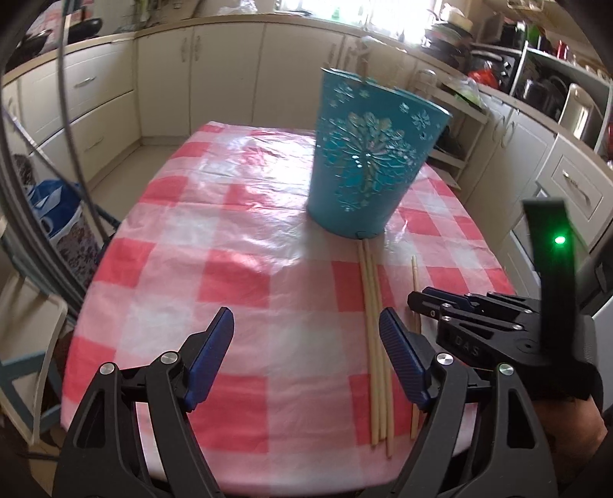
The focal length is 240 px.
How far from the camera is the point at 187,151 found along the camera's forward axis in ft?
1.034

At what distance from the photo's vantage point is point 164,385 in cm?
5.6

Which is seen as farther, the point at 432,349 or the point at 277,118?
the point at 277,118

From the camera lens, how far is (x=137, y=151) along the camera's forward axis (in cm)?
111.2

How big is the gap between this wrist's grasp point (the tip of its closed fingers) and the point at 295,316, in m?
0.051

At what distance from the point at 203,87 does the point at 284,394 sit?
1.338 metres

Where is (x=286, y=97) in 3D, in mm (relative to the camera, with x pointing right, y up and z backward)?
(-93, 760, -1003)

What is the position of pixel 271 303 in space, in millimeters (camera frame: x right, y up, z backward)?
(-26, -43, -182)

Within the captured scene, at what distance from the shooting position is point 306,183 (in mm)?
311

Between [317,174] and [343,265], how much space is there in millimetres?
94

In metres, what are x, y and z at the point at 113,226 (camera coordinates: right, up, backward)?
(-0.583, 0.068, -0.541)

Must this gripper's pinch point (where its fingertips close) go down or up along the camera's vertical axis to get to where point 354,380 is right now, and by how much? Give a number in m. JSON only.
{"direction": "down", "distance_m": 0.060}

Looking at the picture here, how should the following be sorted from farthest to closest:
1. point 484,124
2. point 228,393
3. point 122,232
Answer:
point 484,124, point 122,232, point 228,393

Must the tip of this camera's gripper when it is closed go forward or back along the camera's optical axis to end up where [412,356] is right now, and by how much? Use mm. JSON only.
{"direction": "back", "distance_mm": 55}

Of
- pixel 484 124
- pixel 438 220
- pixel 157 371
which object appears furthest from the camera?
pixel 484 124

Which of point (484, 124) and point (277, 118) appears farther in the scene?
point (277, 118)

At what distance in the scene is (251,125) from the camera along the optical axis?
1.125m

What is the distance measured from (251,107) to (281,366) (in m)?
1.240

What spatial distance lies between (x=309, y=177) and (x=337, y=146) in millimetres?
137

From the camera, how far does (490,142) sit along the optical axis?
76.1 centimetres

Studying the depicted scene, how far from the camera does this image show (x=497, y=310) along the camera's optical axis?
142 millimetres

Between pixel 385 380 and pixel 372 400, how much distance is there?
19 mm

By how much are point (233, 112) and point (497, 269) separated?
128.4 cm

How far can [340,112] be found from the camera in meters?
0.165

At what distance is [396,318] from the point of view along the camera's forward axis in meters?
0.101

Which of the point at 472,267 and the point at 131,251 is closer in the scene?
the point at 131,251

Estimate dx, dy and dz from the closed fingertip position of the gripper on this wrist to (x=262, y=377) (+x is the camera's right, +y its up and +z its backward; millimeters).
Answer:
(-28, -51, -9)
